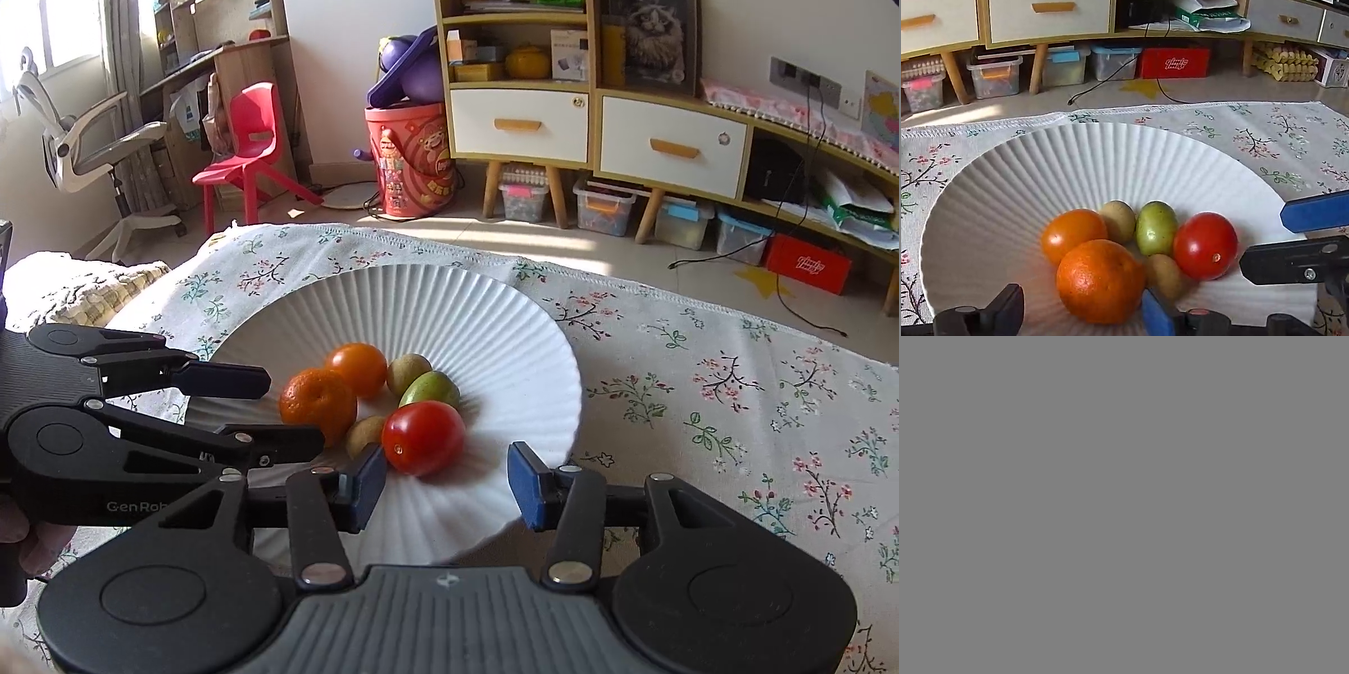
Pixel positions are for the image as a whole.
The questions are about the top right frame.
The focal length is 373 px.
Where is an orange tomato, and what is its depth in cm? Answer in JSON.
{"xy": [1073, 234], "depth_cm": 19.1}
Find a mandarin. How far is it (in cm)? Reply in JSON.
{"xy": [1100, 282], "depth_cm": 16.1}
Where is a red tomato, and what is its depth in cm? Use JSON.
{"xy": [1206, 245], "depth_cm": 17.9}
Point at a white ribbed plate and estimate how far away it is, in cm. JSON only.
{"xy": [1004, 187], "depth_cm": 22.3}
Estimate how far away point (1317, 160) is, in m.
0.33
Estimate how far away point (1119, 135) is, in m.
0.26
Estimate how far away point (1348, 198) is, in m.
0.15
